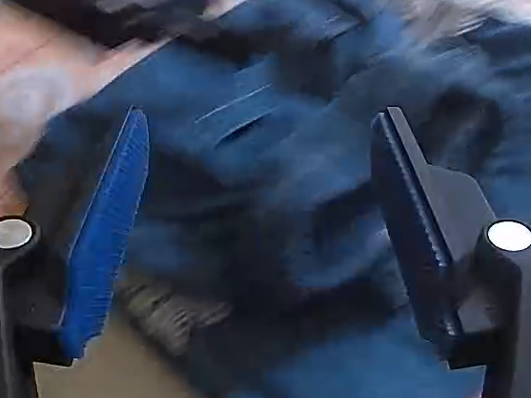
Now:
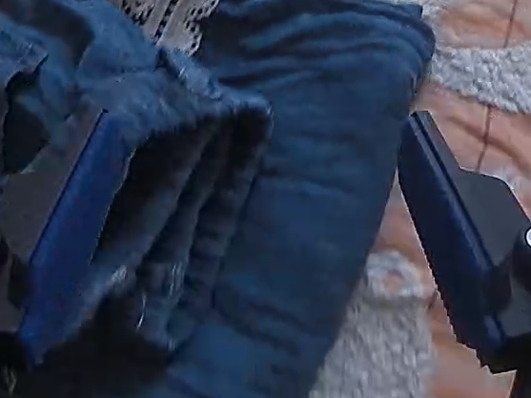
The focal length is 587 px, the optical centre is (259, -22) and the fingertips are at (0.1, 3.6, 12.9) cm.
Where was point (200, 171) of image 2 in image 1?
[460, 151]
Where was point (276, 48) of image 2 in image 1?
[516, 71]
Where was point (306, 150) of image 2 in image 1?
out of view
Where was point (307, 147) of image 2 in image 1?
out of view
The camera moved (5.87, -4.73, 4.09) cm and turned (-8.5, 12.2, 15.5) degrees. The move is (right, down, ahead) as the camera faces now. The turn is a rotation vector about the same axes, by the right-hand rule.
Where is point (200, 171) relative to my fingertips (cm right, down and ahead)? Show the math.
Same point in image 1: (460, 151)
Lens distortion: noticeable, but triangulation still works here
Without the rotation = (460, 151) rotated by (8.5, -12.2, -15.5) degrees = (350, 15)
Parallax in y = 15 − 171 = -156 px
Pixels from centre = 15 − (-22) = 37 px
Depth = (focal length × move down − pixels from centre × move ahead) ÷ parallax = (587 × (-4.73) − 37 × 4.09) ÷ (-156) = (-2776.51 − 151.33) ÷ (-156) = -2927.84 ÷ (-156) = 18.8 cm
Right of the camera ≈ -2.0 cm
Down from the camera ≈ 6.5 cm
From the fingertips = (right, down, depth) − fingertips = (-2.0, 6.5, 18.8) − (0.1, 3.6, 12.9) = (-2.1, 2.9, 5.9) cm
If I closed now, would that point be between the fingertips? no
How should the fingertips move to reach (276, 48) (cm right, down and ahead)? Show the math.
Same point in image 1: (516, 71)
Lens distortion: noticeable, but triangulation still works here
Without the rotation = (516, 71) rotated by (8.5, -12.2, -15.5) degrees = (381, -70)
Parallax in y = -70 − 48 = -118 px
Pixels from centre = -70 − (-22) = -48 px
Depth = (focal length × move down − pixels from centre × move ahead) ÷ parallax = (587 × (-4.73) − (-48) × 4.09) ÷ (-118) = (-2776.51 − (-196.32)) ÷ (-118) = -2580.19 ÷ (-118) = 21.9 cm
Right of the camera = (x − centre x) × depth ÷ focal length = (276 − 259) × 21.9 ÷ 587 = 0.6 cm
Down from the camera = (y − centre y) × depth ÷ focal length = (48 − (-22)) × 21.9 ÷ 587 = 2.6 cm
From the fingertips = (right, down, depth) − fingertips = (0.6, 2.6, 21.9) − (0.1, 3.6, 12.9) = (0.5, -1.0, 9.0) cm
If I closed now, would that point be between the fingertips? no
